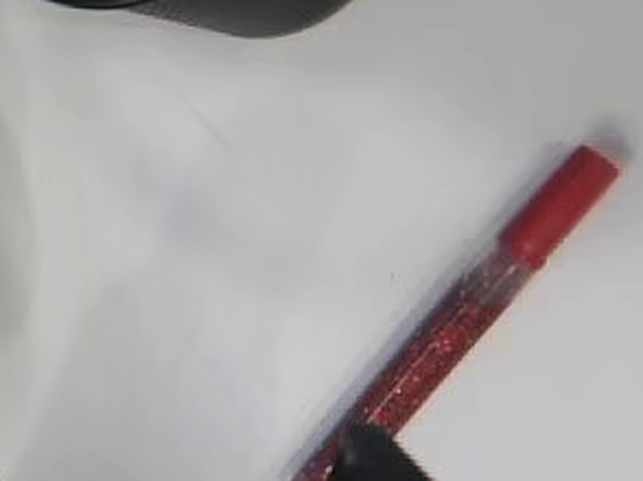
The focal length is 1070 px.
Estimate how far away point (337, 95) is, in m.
0.303
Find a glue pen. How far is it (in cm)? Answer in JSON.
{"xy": [456, 326], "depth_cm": 28.6}
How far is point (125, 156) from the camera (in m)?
0.332
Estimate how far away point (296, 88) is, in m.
0.308
